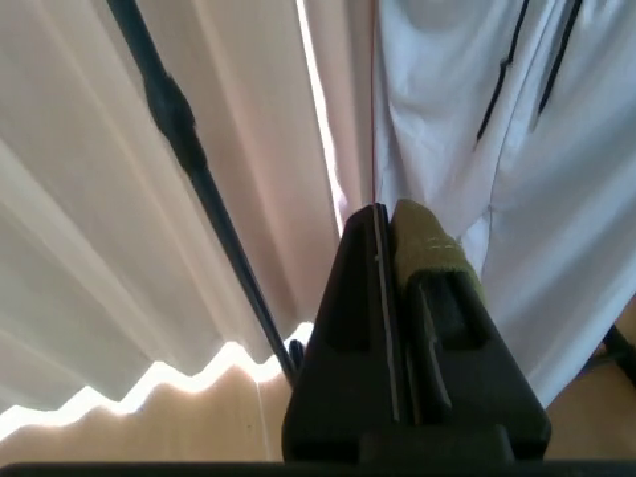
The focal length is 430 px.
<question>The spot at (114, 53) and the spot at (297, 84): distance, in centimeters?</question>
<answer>I'd say 22.1 centimeters.</answer>
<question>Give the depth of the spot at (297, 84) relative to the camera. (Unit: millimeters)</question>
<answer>Roughly 594 millimeters.</answer>
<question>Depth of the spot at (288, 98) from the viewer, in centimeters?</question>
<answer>Approximately 61.4 centimeters.</answer>
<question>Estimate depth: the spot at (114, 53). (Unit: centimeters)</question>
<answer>53.6 centimeters.</answer>
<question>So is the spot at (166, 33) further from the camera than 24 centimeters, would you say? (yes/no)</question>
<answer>Yes.</answer>
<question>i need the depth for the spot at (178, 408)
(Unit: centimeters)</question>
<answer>The camera is 110.0 centimeters from the spot at (178, 408).</answer>
